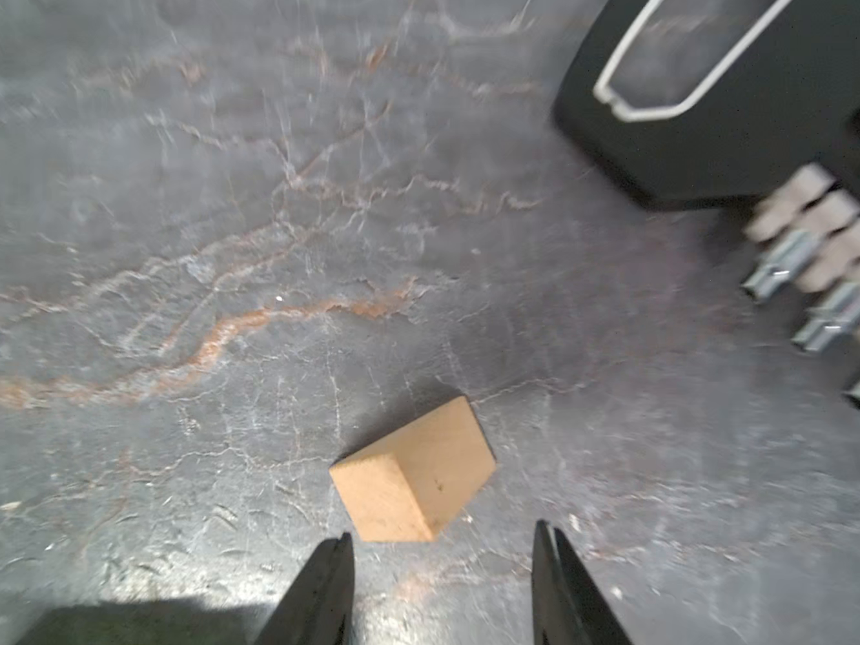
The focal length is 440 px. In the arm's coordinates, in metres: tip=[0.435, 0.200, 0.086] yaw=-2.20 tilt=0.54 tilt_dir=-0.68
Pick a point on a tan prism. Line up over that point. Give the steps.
Tan prism: at (416, 472)
Going straight down, the gripper lands at: (443, 516)
Gap right in the picture ≈ -0.009 m
Gap up in the picture ≈ 0.012 m
Picture right, in the arm's axes = (cos(yaw), sin(yaw)) = (cos(-2.20), sin(-2.20)) = (-0.589, -0.808)
Picture up, in the arm's axes = (-sin(yaw), cos(yaw)) = (0.808, -0.589)
Move = gap right * picture right + gap up * picture up = -0.009 * (-0.589, -0.808) + 0.012 * (0.808, -0.589) = (0.015, 0.000) m
New position = tip + move = (0.435, 0.200) + (0.015, 0.000) = (0.450, 0.200) m
Length of the move = sqrt(0.015^2 + 0.000^2) = 0.015 m
Lined up before the move (within 0.02 m)? 0.015 < 0.02, so yes
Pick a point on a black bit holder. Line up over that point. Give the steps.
Black bit holder: at (757, 87)
Going straight down, the gripper lands at: (443, 516)
Gap right in the picture ≈ 0.108 m
Gap up in the picture ≈ 0.133 m
Picture right, in the arm's axes = (cos(yaw), sin(yaw)) = (cos(-2.20), sin(-2.20)) = (-0.589, -0.808)
Picture up, in the arm's axes = (-sin(yaw), cos(yaw)) = (0.808, -0.589)
Move = gap right * picture right + gap up * picture up = 0.108 * (-0.589, -0.808) + 0.133 * (0.808, -0.589) = (0.044, -0.166) m
New position = tip + move = (0.435, 0.200) + (0.044, -0.166) = (0.479, 0.034) m
Length of the move = sqrt(0.044^2 + (-0.166)^2) = 0.172 m
Lined up before the move (within 0.02 m)? 0.172 >= 0.02, so no
